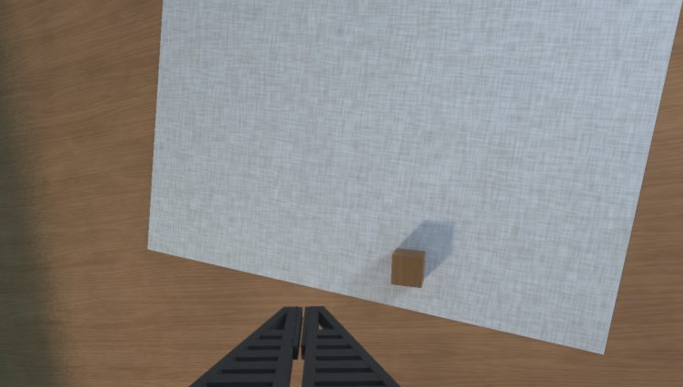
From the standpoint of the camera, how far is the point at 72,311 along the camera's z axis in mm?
456

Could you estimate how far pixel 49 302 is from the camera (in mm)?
465

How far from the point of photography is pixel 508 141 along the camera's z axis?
0.319 metres

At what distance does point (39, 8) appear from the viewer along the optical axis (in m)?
0.430

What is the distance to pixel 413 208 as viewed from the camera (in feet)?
1.126

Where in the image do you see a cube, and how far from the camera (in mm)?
(408, 268), 325 mm

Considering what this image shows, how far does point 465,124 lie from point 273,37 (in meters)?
0.179

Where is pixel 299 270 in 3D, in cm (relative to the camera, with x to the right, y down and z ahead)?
(-3.8, 6.9, 37.6)

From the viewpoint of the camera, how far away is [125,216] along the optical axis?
1.392ft

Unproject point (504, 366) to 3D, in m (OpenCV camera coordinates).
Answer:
(0.130, 0.138, 0.336)

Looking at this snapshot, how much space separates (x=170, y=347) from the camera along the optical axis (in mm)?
424

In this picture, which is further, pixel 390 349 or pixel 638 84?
pixel 390 349

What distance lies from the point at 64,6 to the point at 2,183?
0.214m

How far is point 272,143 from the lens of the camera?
0.372 m

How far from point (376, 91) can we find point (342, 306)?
0.617 feet

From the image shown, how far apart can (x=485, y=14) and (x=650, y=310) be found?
246mm
